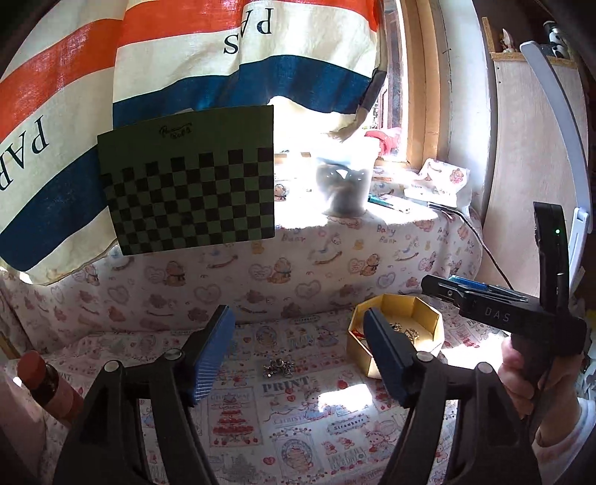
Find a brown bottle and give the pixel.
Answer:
[48, 388]

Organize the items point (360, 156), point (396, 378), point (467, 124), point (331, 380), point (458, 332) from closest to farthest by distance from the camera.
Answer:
1. point (396, 378)
2. point (331, 380)
3. point (360, 156)
4. point (458, 332)
5. point (467, 124)

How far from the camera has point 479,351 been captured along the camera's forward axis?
24.1 cm

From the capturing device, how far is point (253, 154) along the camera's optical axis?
187 millimetres

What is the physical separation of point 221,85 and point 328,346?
36.0 centimetres

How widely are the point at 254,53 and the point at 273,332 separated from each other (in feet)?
1.118

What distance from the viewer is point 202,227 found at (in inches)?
8.23

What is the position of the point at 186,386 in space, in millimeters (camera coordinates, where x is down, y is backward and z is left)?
(47, -61, 37)

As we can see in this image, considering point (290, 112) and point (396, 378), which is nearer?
point (396, 378)

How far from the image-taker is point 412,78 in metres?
0.342

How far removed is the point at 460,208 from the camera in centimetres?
33.7

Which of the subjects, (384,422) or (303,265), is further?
(303,265)

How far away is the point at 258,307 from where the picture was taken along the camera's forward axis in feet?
0.994

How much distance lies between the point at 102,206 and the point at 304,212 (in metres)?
0.242

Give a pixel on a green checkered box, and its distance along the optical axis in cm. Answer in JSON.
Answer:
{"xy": [186, 190], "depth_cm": 18.7}

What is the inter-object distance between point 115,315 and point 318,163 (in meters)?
0.357

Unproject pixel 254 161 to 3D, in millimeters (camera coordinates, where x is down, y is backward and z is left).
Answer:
(-78, -191, 37)

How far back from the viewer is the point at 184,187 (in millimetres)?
184

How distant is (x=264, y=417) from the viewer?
186 mm
